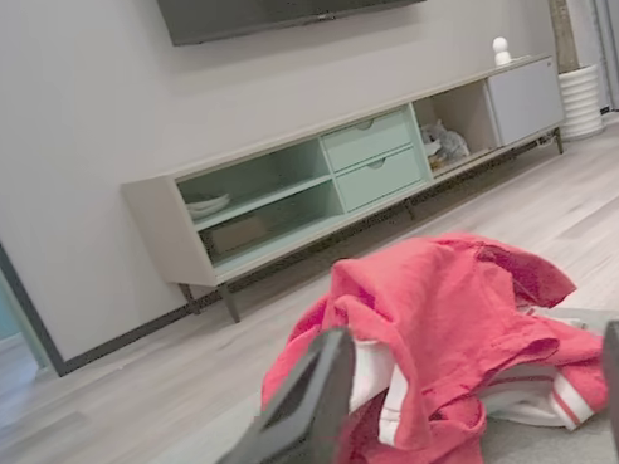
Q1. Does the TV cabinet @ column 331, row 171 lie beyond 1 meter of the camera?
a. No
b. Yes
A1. b

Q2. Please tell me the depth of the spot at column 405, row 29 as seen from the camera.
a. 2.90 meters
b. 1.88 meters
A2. a

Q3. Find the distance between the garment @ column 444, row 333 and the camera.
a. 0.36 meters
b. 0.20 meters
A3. a

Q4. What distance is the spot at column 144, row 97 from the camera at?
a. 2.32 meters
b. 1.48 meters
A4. a

